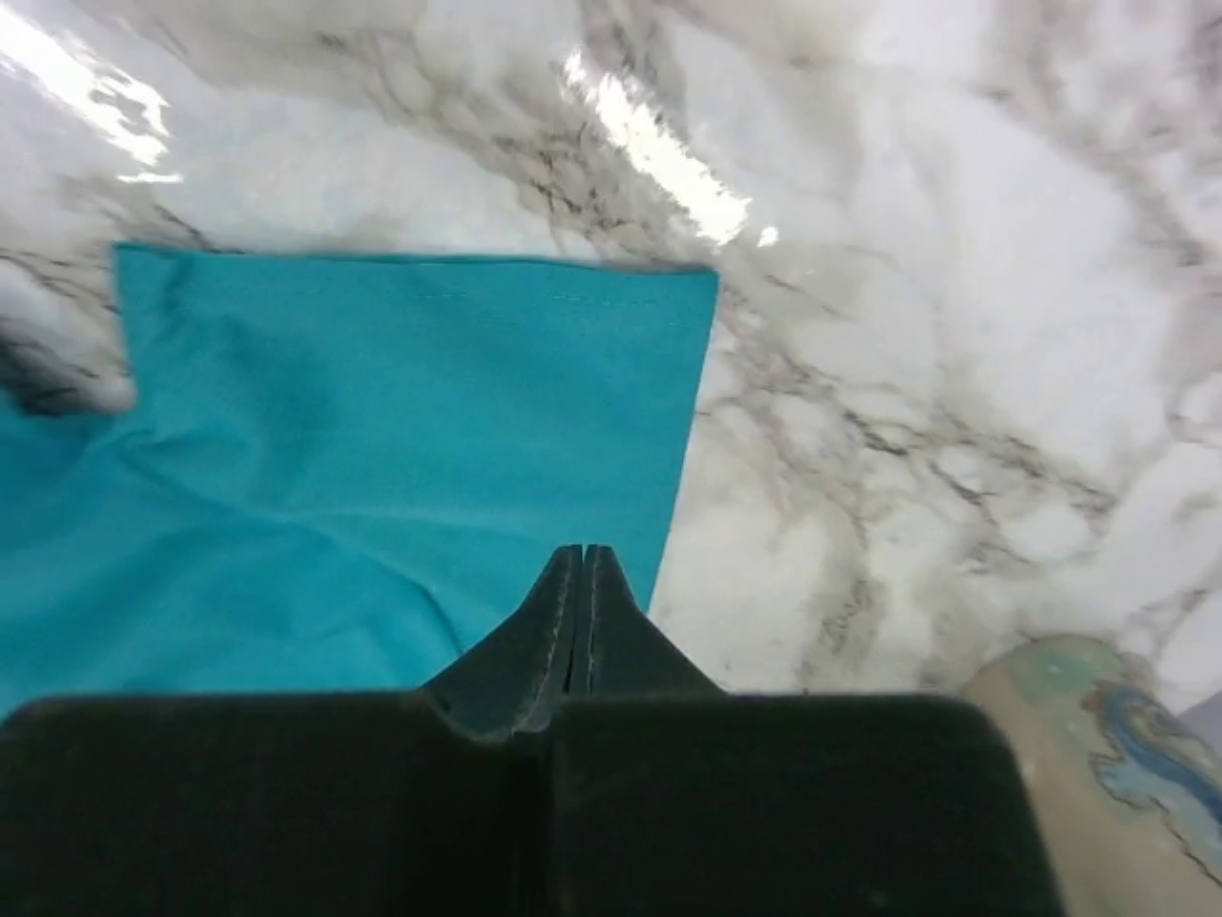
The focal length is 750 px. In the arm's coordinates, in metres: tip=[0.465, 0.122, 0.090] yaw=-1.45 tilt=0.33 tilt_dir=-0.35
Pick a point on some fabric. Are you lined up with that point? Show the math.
Fabric: pixel (363, 444)
Where the gripper would land: (553, 391)
Offset right in the picture ≈ -0.054 m
Offset up in the picture ≈ -0.012 m
Picture right, in the arm's axes = (cos(yaw), sin(yaw)) = (cos(-1.45), sin(-1.45)) = (0.121, -0.993)
Picture up, in the arm's axes = (-sin(yaw), cos(yaw)) = (0.993, 0.121)
Move = offset right * picture right + offset up * picture up = -0.054 * (0.121, -0.993) + (-0.012) * (0.993, 0.121) = (-0.018, 0.052) m
New position = tip + move = (0.465, 0.122) + (-0.018, 0.052) = (0.447, 0.174) m
Length of the move = sqrt((-0.018)^2 + 0.052^2) = 0.055 m
Lined up (within 0.02 m)? 0.055 >= 0.02, so no
